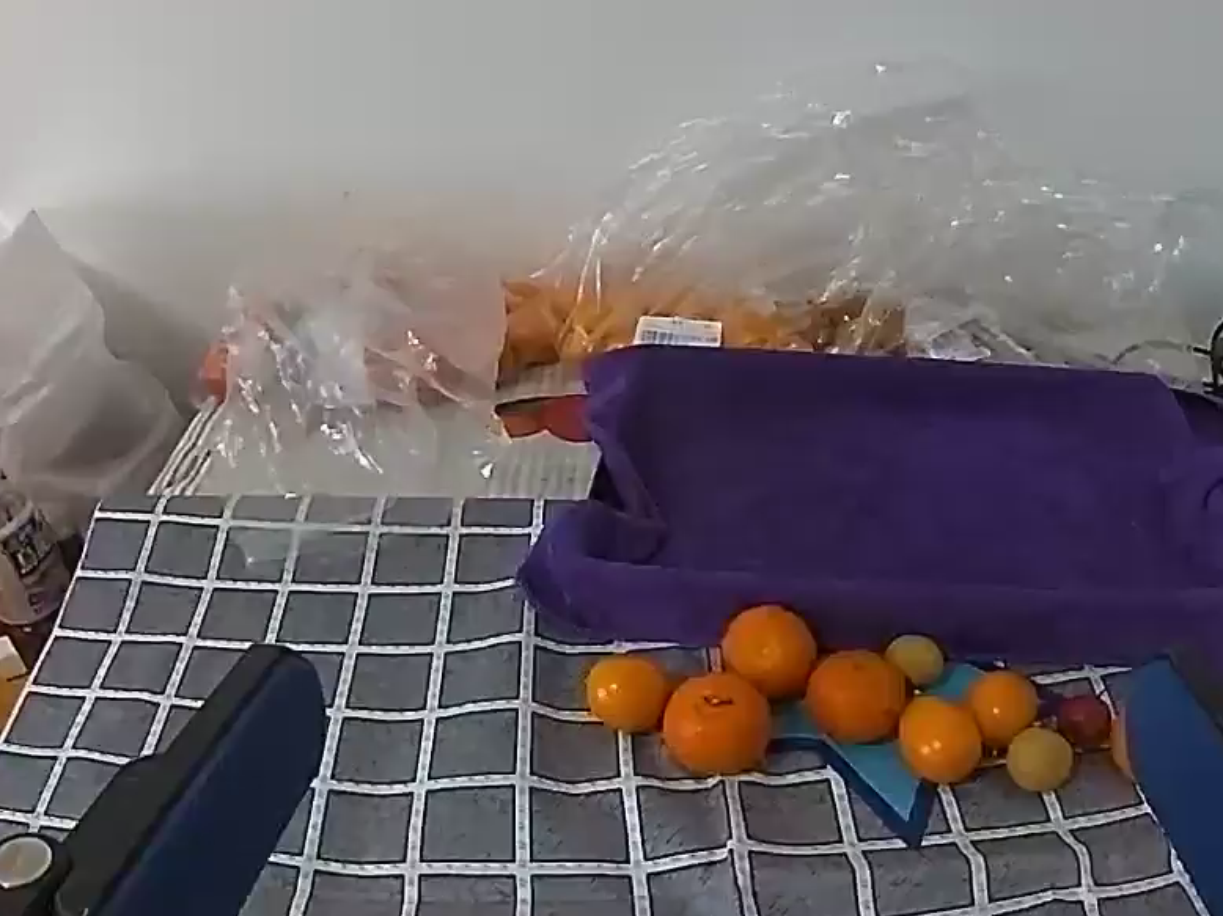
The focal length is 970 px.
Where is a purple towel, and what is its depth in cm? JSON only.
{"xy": [1043, 517], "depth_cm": 49.4}
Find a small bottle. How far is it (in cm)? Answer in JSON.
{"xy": [13, 545], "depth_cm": 47.0}
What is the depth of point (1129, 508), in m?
0.500
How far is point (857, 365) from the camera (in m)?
0.576
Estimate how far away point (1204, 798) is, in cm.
8.7
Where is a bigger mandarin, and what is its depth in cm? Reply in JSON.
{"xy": [720, 715], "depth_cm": 35.0}
